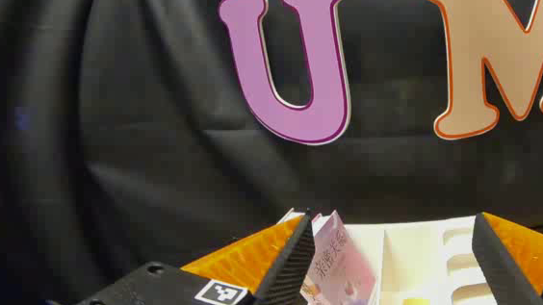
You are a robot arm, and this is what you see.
### From the camera, how far is the surface at <526, 17>?
1) 52 cm 2) 30 cm
2

### From the camera, how far is the pinkish book at <344, 288>?
1) 16 cm 2) 35 cm
2

### From the camera, how far is the surface at <397, 273>?
1) 28 cm 2) 73 cm 3) 119 cm 4) 45 cm
4

### From the camera, how far is the surface at <297, 63>?
1) 98 cm 2) 47 cm
2

### From the camera, how far is the surface at <301, 200>?
1) 16 cm 2) 58 cm 3) 31 cm 4) 109 cm
2

### From the camera, how far is the surface at <267, 139>?
1) 55 cm 2) 20 cm 3) 33 cm 4) 91 cm
1

